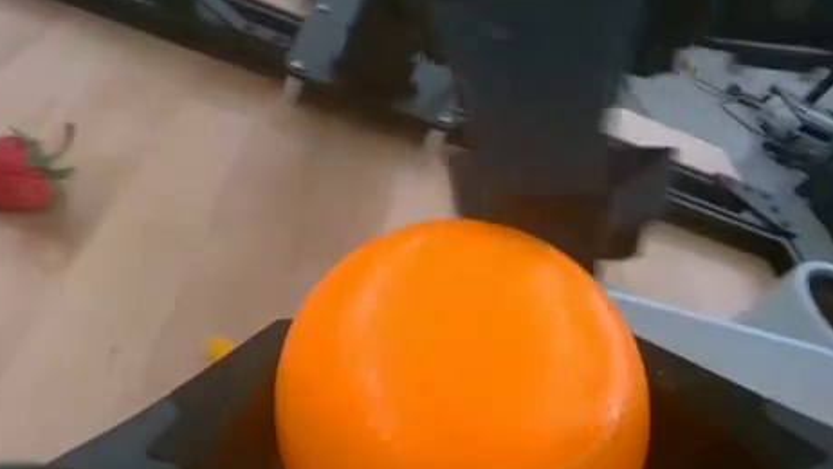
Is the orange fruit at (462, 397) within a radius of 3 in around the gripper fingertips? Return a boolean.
True

